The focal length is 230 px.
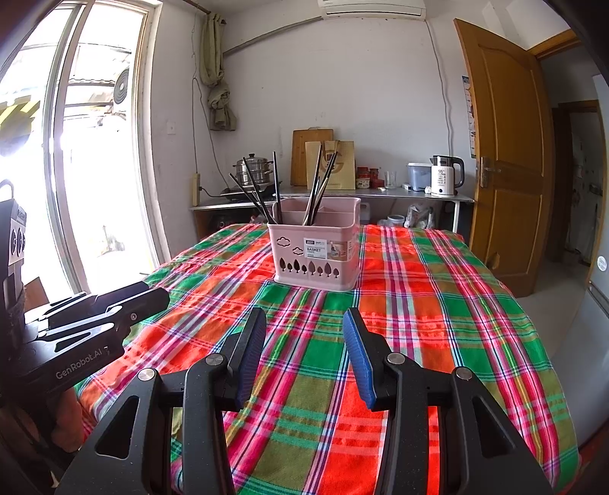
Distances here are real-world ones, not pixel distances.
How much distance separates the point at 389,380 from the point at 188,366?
25.7cm

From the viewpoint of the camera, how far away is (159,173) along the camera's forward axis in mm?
1220

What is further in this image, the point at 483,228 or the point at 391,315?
the point at 483,228

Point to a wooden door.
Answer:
(502, 152)

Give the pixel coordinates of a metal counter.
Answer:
(343,194)

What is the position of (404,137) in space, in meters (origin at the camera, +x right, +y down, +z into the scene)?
(0.732, -0.849, 1.419)

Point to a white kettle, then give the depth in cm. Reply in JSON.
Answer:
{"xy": [443, 175], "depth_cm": 106.3}

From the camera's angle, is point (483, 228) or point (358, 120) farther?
point (358, 120)

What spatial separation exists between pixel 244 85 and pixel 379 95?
108.6cm

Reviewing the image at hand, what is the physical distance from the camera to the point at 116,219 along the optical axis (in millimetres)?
2549

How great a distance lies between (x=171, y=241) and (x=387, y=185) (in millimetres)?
1506

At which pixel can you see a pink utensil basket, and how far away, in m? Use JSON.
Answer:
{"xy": [316, 257], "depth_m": 0.379}

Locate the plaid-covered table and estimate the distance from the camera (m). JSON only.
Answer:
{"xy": [438, 305], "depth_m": 0.306}

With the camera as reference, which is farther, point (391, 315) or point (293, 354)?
point (391, 315)

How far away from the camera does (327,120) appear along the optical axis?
1527 mm

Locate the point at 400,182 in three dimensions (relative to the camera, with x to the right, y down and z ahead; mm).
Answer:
(715, -532, 1541)

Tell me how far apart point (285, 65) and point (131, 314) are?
6.589ft

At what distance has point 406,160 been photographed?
1476 mm

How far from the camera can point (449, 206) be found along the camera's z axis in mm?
1401

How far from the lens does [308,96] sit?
148.1cm

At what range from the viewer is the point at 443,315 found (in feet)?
0.933

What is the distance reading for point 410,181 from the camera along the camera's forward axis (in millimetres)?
1396
